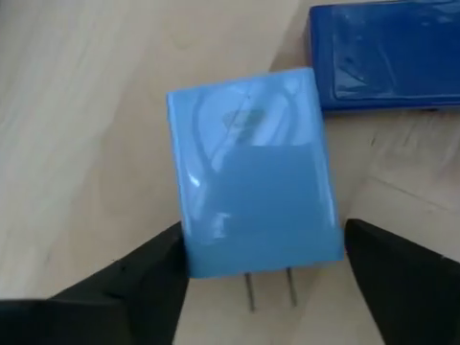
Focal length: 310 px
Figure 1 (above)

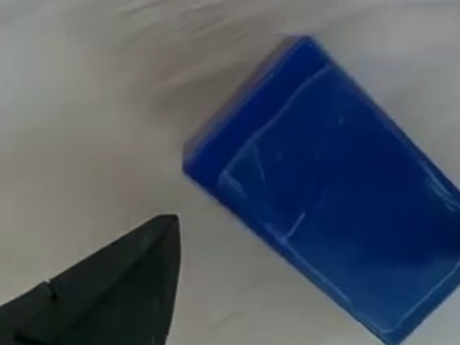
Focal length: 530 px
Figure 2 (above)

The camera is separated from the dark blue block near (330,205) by 98 mm.
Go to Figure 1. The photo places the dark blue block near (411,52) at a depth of 90 mm.
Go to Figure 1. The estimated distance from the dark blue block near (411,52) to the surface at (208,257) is 84 mm.
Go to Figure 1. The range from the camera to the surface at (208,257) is 83 mm.
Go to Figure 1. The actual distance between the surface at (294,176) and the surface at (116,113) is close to 72 mm.
